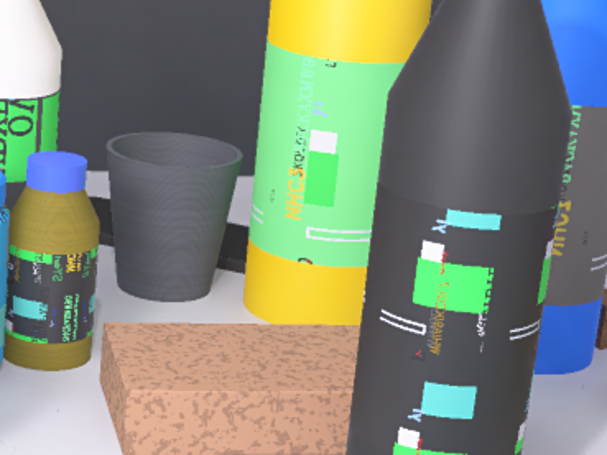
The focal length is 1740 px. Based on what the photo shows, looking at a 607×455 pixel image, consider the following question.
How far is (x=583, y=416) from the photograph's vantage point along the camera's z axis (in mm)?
897

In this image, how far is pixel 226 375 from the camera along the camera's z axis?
0.815 meters

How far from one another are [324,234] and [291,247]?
21 millimetres

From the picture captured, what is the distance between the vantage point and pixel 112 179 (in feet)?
3.241

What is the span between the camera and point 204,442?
80.2cm

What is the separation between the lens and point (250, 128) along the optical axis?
1.364 meters

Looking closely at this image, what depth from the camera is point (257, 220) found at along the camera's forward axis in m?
0.982

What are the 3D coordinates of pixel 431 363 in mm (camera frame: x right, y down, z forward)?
(52, 56, 713)

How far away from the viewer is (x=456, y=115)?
68.5 centimetres

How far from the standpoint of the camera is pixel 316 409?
810 mm

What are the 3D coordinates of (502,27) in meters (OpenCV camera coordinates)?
(0.078, -0.079, 0.687)

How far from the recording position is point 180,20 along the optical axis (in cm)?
132.5

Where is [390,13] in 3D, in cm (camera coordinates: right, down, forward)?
(4.6, -11.3, 92.7)
